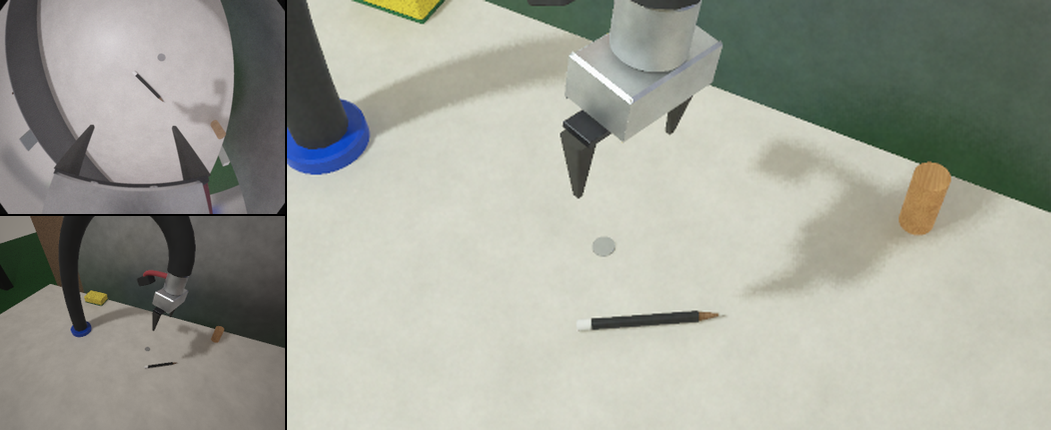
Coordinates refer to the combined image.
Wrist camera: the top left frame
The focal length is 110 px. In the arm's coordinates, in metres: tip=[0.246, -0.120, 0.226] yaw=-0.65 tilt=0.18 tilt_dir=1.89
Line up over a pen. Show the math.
Pen: at (147, 85)
Where the gripper would land: (149, 81)
Offset right in the picture ≈ -0.003 m
Offset up in the picture ≈ -0.010 m
Picture right, in the arm's axes = (cos(yaw), sin(yaw)) = (cos(-0.65), sin(-0.65)) = (0.796, -0.605)
Picture up, in the arm's axes = (-sin(yaw), cos(yaw)) = (0.605, 0.796)
Move = offset right · picture right + offset up · picture up = -0.003 · (0.796, -0.605) + (-0.010) · (0.605, 0.796) = (-0.008, -0.006) m
Goal = tip + move = (0.246, -0.120) + (-0.008, -0.006) = (0.238, -0.126) m
Length of the move = √((-0.008)² + (-0.006)²) = 0.010 m
Lined up before the move (within 0.02 m)? 0.010 < 0.02, so yes
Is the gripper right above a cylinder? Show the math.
Cylinder: at (217, 129)
Where the gripper would land: (149, 81)
Offset right in the picture ≈ 0.243 m
Offset up in the picture ≈ -0.120 m
Picture right, in the arm's axes = (cos(yaw), sin(yaw)) = (cos(-0.65), sin(-0.65)) = (0.796, -0.605)
Picture up, in the arm's axes = (-sin(yaw), cos(yaw)) = (0.605, 0.796)
Move = offset right · picture right + offset up · picture up = 0.243 · (0.796, -0.605) + (-0.120) · (0.605, 0.796) = (0.121, -0.243) m
Goal = tip + move = (0.246, -0.120) + (0.121, -0.243) = (0.367, -0.363) m
Length of the move = √(0.121² + (-0.243)²) = 0.271 m
Lined up (within 0.02 m)? 0.271 ≥ 0.02, so no
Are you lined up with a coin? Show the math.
Coin: at (161, 57)
Where the gripper would land: (149, 81)
Offset right in the picture ≈ 0.032 m
Offset up in the picture ≈ 0.073 m
Picture right, in the arm's axes = (cos(yaw), sin(yaw)) = (cos(-0.65), sin(-0.65)) = (0.796, -0.605)
Picture up, in the arm's axes = (-sin(yaw), cos(yaw)) = (0.605, 0.796)
Move = offset right · picture right + offset up · picture up = 0.032 · (0.796, -0.605) + 0.073 · (0.605, 0.796) = (0.070, 0.039) m
Goal = tip + move = (0.246, -0.120) + (0.070, 0.039) = (0.316, -0.081) m
Length of the move = √(0.070² + 0.039²) = 0.080 m
Lined up (within 0.02 m)? 0.080 ≥ 0.02, so no
